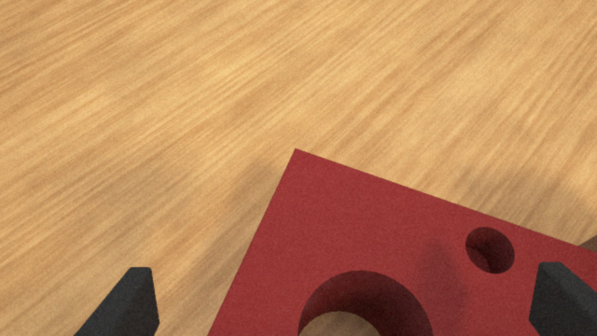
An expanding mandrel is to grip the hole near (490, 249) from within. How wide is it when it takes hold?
0.7 in
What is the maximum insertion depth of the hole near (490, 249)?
0.9 in
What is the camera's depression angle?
60°
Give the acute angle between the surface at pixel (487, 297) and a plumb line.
90°
